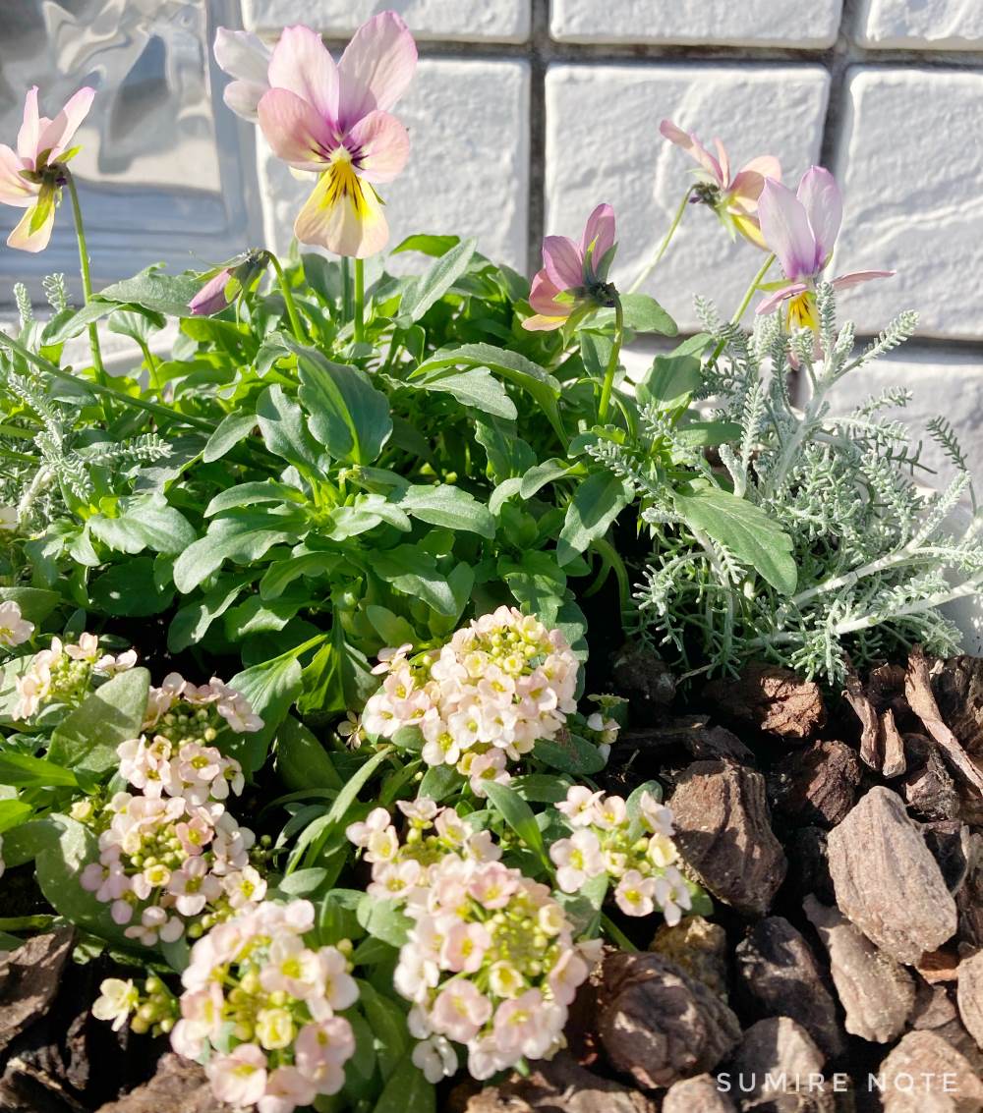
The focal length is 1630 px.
Could you check if the flower stem at (x=85, y=274) is closer to the camera than 100 cm? yes
Could you check if the white alyssum flower cluster at (x=472, y=943) is closer to the camera than 64 cm? yes
Could you check if the wood bark piece at (x=891, y=878) is closer to the camera than 20 cm? no
Could you check if the spot at (x=652, y=223) is closer to the camera than 70 cm? yes
Could you check if the pink viola flower at (x=342, y=127) is closer to the camera than 20 cm? no
